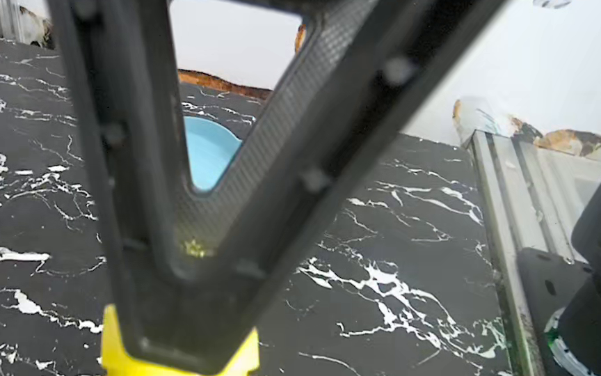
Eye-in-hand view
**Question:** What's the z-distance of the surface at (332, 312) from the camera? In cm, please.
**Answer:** 40.0 cm

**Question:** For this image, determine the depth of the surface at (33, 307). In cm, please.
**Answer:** 33.3 cm

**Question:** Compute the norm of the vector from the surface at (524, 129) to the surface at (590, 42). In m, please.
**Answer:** 0.112 m

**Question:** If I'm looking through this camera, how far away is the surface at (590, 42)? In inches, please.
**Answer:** 23.4 in

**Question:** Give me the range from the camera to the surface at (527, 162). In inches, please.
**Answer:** 24.6 in

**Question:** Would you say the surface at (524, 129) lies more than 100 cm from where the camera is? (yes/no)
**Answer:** No

